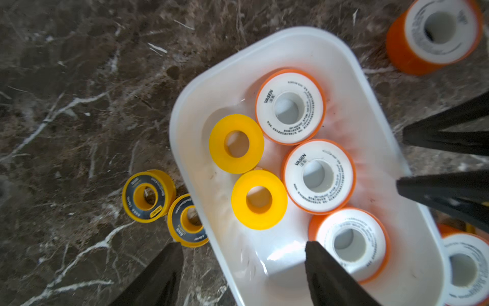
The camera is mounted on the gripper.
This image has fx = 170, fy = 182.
If a spotlight crossed the photo starting at the left edge, would it light the orange sealing tape spool at pixel (364, 242) before or after lighting the centre?
Answer:
After
With x increasing rightward in the image, would sorting the list [the plain yellow plastic tape spool at pixel (233, 123), the orange sealing tape spool at pixel (364, 242)] by descending x leave it unchanged?
Answer:
No
If someone viewed this photo upside down, would the orange sealing tape spool at pixel (364, 242) look lower than the plain yellow plastic tape spool at pixel (233, 123) to them?
Answer:
No
